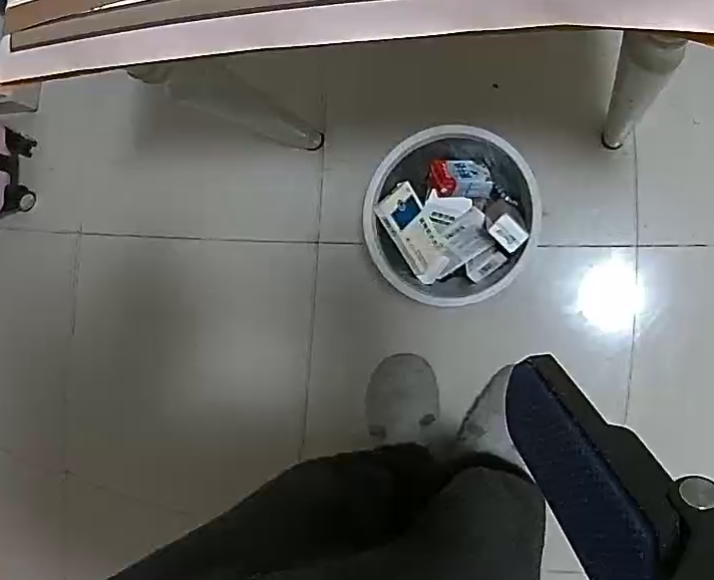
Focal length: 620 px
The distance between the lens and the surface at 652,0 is 35 cm.
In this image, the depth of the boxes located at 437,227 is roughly 91 cm.
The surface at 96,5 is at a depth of 47 cm.
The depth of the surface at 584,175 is 102 cm.
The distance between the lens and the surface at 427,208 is 91 cm.
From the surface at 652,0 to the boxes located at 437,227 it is 57 cm.
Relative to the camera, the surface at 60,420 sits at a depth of 132 cm.
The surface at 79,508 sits 129 cm from the camera.
